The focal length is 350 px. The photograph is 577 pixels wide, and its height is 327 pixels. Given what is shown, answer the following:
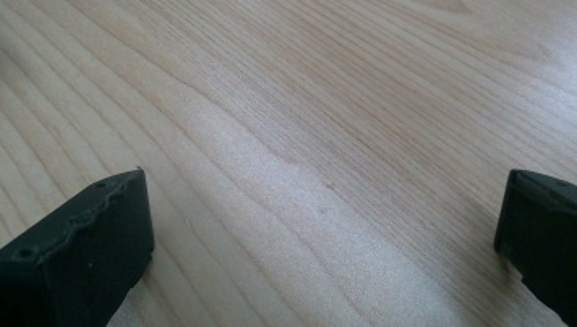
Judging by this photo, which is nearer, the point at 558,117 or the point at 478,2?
the point at 558,117

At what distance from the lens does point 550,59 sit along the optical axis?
0.401ft

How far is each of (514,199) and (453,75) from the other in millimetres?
58

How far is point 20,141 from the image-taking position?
11.1 centimetres

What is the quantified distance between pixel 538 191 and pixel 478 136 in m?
0.042

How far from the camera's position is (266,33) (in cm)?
12.9

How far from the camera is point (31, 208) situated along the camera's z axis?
0.333 ft

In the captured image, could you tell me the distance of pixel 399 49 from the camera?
12.5 cm

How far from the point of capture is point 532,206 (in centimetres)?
7.2

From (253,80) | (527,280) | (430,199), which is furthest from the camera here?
(253,80)

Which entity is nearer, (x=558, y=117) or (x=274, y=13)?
(x=558, y=117)

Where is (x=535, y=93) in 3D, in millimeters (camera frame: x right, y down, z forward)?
(83, -24, 116)

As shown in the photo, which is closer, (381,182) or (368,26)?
(381,182)

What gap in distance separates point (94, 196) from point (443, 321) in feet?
0.275

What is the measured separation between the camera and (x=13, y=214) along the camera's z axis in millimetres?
101

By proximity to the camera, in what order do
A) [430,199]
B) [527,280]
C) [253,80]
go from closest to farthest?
1. [527,280]
2. [430,199]
3. [253,80]

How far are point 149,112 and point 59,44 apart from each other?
0.049 m

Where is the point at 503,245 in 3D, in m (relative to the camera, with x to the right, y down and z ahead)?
(0.055, 0.021, 0.089)

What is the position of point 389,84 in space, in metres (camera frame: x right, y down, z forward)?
(0.034, -0.027, 0.118)

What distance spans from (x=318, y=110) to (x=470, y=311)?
7.0 centimetres

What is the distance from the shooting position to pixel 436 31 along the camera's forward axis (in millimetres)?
129

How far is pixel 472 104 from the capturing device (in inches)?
4.50
